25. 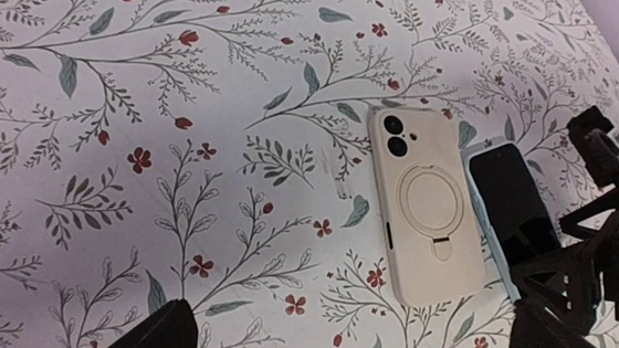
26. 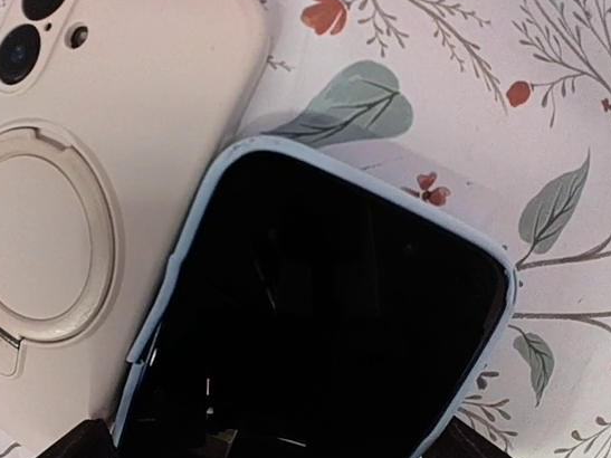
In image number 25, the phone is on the right.
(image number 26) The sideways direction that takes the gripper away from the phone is right.
